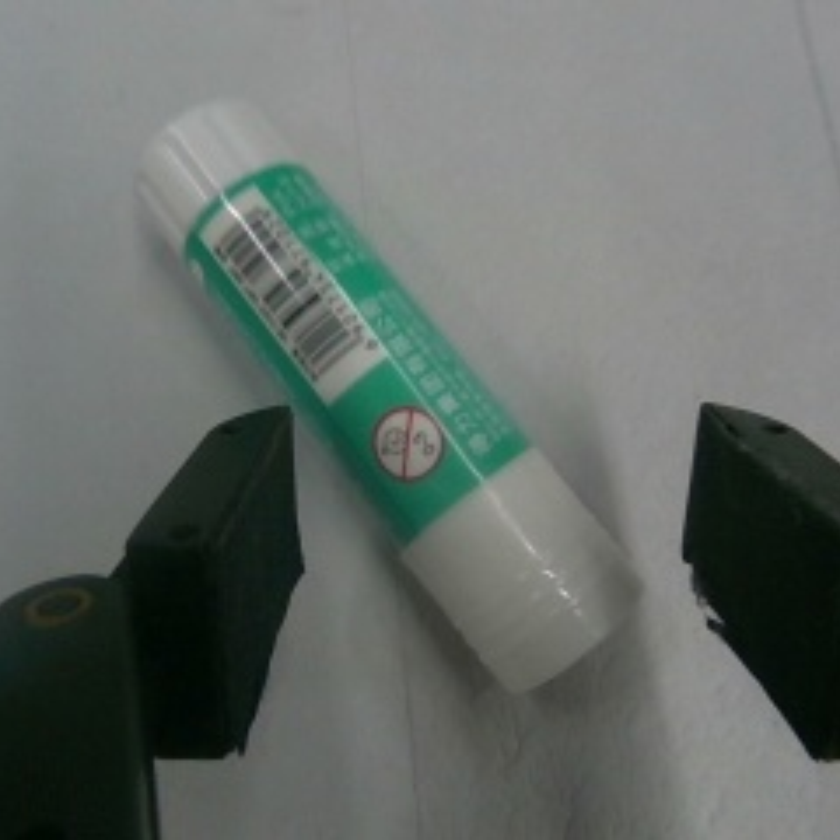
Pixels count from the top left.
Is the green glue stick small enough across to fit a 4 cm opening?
Yes.
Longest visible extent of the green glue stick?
I'd say 9.5 cm.
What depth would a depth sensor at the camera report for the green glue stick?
Its depth is about 10.1 cm.
